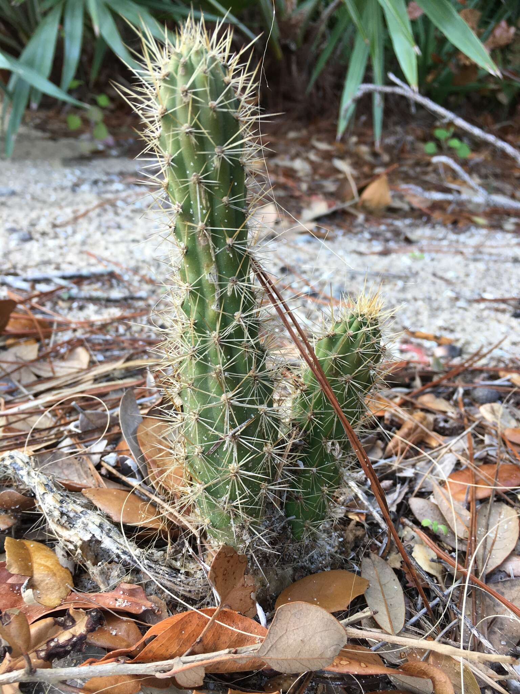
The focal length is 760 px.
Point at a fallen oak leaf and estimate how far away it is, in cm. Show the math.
Position in the image: (325, 590)
Opposite edges: (278, 596), (367, 584)
Size in the image = √((367 - 278)² + (596 - 584)²) = 90 px
Actual size ≈ 5.0 cm
Depth = focal length × actual size / size in the image = 760 × 5.0 / 90 = 42.2 cm
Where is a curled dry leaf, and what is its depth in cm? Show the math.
Position in the image: (189, 632)
Opposite edges: (100, 660), (265, 633)
Size in the image = √((265 - 100)² + (660 - 633)²) = 167 px
Actual size ≈ 8.1 cm
Depth = focal length × actual size / size in the image = 760 × 8.1 / 167 = 36.9 cm
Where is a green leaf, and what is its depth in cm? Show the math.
Position in the image: (353, 82)
Opposite edges: (339, 136), (361, 36)
Size in the image = √((361 - 339)² + (136 - 36)²) = 102 px
Actual size ≈ 15.4 cm
Depth = focal length × actual size / size in the image = 760 × 15.4 / 102 = 114.7 cm
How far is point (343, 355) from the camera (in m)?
0.40
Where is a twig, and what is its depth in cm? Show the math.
Position in the image: (428, 645)
Opposite edges: (344, 629), (515, 662)
Size in the image = √((515 - 344)² + (662 - 629)²) = 174 px
Actual size ≈ 8.3 cm
Depth = focal length × actual size / size in the image = 760 × 8.3 / 174 = 36.3 cm
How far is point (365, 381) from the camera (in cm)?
41.3
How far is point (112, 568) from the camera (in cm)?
41.4
